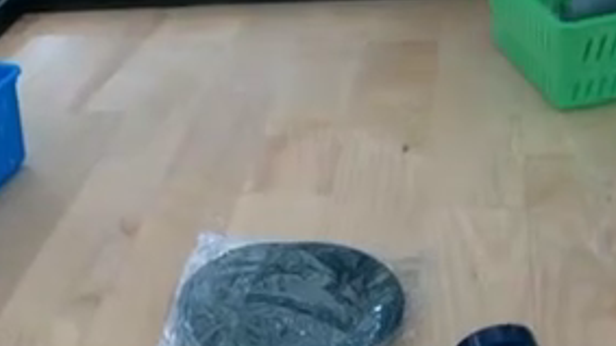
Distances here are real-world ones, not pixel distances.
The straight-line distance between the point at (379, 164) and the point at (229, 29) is 21.0 centimetres.
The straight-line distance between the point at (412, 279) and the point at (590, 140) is 13.8 centimetres.
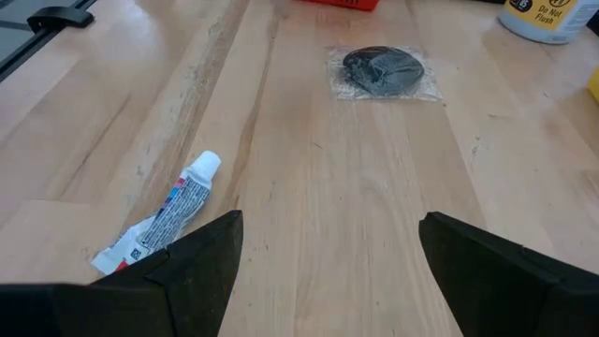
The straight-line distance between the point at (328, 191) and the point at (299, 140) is 5.6 centimetres.
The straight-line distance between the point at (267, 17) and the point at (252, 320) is 36.3 centimetres.
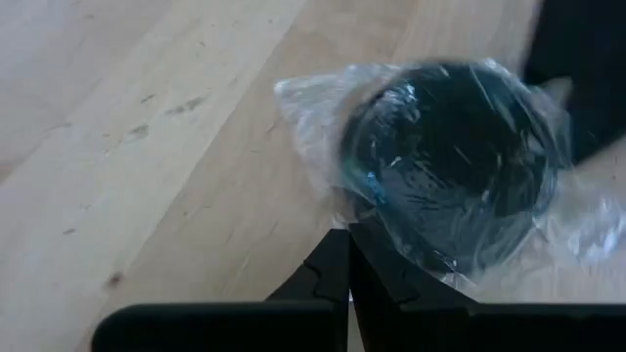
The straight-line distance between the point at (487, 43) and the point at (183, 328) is 19.5 centimetres.
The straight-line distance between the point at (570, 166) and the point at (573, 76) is 4.0 centimetres.
